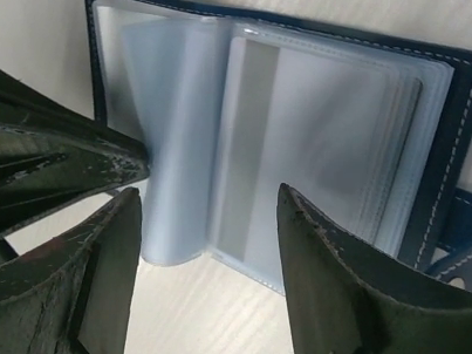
<question>what sideways move puts the gripper in line with the card holder located at (464,72) in mm?</question>
<answer>For the card holder located at (464,72): 72 mm right.</answer>
<question>how far is the card holder located at (464,72) in front of gripper along the direction its pointing
Use mm.</question>
<answer>15 mm ahead.</answer>
